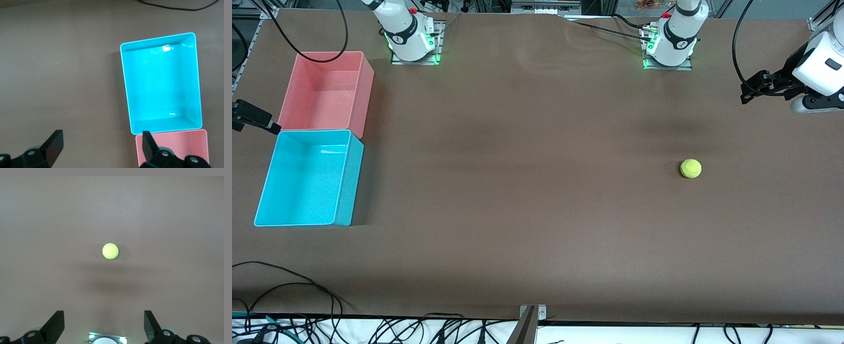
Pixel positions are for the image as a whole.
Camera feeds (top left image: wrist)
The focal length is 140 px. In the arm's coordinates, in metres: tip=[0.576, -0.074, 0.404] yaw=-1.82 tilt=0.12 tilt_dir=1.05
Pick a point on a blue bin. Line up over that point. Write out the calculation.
Blue bin: pixel (126, 91)
Spot straight below the gripper: (120, 90)
Gap right in the picture ~ 0.026 m
Gap up in the picture ~ 0.010 m
Picture right, in the arm's axes = (cos(yaw), sin(yaw)) = (cos(-1.82), sin(-1.82)) = (-0.247, -0.969)
Picture up, in the arm's axes = (-sin(yaw), cos(yaw)) = (0.969, -0.247)
Move = gap right * picture right + gap up * picture up = 0.026 * (-0.247, -0.969) + 0.010 * (0.969, -0.247) = (0.003, -0.028) m
Target = tip + move = (0.576, -0.074) + (0.003, -0.028) = (0.579, -0.102) m
Distance to move = sqrt(0.003**2 + (-0.028)**2) = 0.028 m
Lined up before moving (within 0.02 m)? 0.028 >= 0.02, so no
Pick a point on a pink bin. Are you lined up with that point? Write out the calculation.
Pink bin: pixel (140, 154)
Spot straight below the gripper: (120, 90)
Gap right in the picture ~ 0.078 m
Gap up in the picture ~ -0.245 m
Picture right, in the arm's axes = (cos(yaw), sin(yaw)) = (cos(-1.82), sin(-1.82)) = (-0.247, -0.969)
Picture up, in the arm's axes = (-sin(yaw), cos(yaw)) = (0.969, -0.247)
Move = gap right * picture right + gap up * picture up = 0.078 * (-0.247, -0.969) + (-0.245) * (0.969, -0.247) = (-0.257, -0.015) m
Target = tip + move = (0.576, -0.074) + (-0.257, -0.015) = (0.319, -0.089) m
Distance to move = sqrt((-0.257)**2 + (-0.015)**2) = 0.257 m
Lined up (within 0.02 m)? 0.257 >= 0.02, so no
